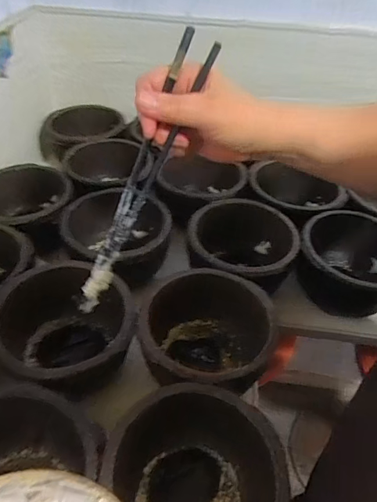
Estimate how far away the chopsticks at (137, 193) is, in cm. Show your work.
Opposite edges: (193, 32), (80, 300)
Physical size: about 25.3 cm
Size in pixels = sqrt((193 - 80)^2 + (300 - 32)^2) = 291 px
Focal length: about 390 px
Depth = focal length * physical size / size in pixels = 390 * 25.3 / 291 = 33.9 cm
